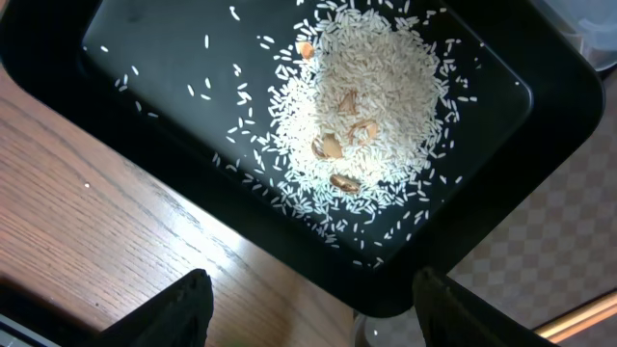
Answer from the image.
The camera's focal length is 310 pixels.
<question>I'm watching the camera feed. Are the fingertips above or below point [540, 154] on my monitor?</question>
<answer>Below.</answer>
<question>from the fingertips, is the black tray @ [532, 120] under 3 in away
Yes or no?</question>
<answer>No.</answer>
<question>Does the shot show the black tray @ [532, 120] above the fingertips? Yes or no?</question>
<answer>Yes.</answer>
